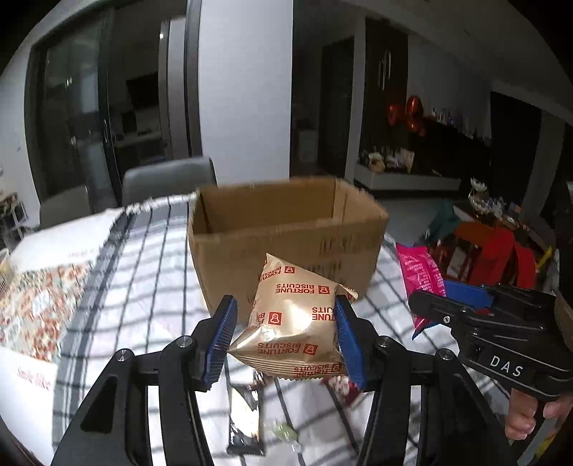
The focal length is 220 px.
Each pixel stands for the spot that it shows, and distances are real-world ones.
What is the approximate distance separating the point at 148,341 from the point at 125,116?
387.4 cm

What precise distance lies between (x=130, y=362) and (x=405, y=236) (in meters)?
2.090

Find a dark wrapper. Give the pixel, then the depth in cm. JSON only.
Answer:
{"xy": [247, 416], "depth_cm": 18.7}

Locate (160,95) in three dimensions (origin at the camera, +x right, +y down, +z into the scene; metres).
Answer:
(-0.890, -1.069, 1.135)

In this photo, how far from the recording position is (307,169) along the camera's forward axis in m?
3.299

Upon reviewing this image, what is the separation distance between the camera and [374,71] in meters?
1.747

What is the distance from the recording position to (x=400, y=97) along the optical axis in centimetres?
196.8

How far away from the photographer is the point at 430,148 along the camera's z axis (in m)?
2.288

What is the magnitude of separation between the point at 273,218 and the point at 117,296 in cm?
32.7

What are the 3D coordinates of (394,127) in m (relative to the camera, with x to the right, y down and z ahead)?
(1.353, -1.418, 2.167)

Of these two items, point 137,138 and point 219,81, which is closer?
point 219,81

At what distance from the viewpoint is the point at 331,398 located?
0.677ft

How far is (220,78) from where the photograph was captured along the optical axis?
1.021 metres

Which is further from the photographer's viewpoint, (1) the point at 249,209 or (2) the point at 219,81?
(2) the point at 219,81

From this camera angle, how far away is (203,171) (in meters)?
0.704

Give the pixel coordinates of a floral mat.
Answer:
[39,298]

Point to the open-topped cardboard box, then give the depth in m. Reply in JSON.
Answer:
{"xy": [287, 247], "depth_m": 0.227}

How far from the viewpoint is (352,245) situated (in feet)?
0.817

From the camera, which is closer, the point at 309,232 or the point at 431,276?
the point at 431,276

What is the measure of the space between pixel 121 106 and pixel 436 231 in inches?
161.61
